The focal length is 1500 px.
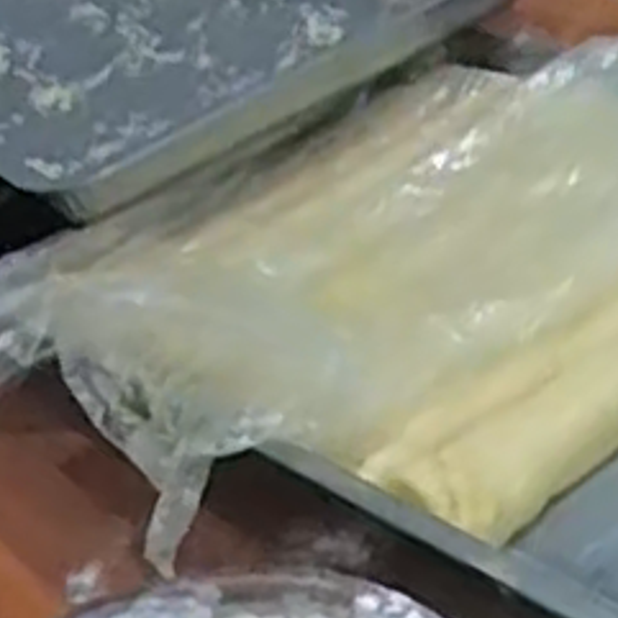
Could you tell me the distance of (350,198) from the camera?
0.876m

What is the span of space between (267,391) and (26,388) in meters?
0.206

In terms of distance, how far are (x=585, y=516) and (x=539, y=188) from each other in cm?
23.5

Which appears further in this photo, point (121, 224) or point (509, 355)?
point (121, 224)

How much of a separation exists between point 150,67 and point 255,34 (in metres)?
0.075

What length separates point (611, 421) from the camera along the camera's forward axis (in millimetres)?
707

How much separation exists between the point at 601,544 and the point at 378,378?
12.5cm

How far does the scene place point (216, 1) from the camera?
111.0 centimetres

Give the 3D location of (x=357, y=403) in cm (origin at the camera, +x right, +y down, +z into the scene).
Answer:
(2.2, 4.3, 67.4)

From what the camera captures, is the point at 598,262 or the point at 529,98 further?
the point at 529,98

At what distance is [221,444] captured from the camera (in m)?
0.655

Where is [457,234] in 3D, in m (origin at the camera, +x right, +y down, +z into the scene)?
(0.080, -0.040, 0.812)

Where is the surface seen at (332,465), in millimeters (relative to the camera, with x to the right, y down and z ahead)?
(10, 71, 675)

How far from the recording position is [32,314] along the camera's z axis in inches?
31.33

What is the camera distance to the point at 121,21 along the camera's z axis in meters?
1.112

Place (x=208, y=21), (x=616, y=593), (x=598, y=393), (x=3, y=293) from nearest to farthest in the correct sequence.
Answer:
(x=616, y=593) < (x=598, y=393) < (x=3, y=293) < (x=208, y=21)

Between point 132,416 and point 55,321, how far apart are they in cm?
9.9

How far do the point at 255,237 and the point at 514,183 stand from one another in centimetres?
14.8

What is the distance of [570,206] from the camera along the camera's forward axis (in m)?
0.807

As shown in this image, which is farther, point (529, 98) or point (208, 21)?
point (208, 21)

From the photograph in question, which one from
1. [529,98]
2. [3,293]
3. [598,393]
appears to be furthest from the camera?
[529,98]

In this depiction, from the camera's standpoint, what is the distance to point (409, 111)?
3.165 ft

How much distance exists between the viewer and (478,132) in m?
0.896
